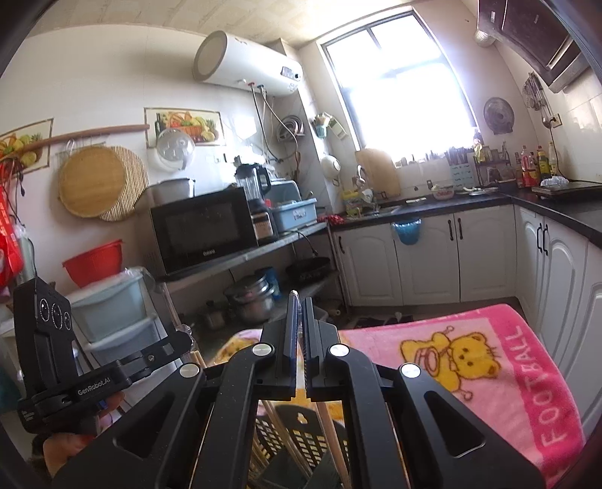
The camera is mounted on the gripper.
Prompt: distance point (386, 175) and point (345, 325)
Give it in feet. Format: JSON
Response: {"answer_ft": 4}

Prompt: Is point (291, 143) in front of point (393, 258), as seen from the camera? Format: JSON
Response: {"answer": false}

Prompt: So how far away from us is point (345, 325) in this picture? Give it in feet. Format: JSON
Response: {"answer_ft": 5}

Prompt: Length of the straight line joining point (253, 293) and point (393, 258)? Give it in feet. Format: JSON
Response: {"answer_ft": 3}

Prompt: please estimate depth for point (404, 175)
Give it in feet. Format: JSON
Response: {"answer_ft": 6}

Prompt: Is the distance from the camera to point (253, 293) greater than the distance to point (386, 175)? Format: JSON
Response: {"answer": false}

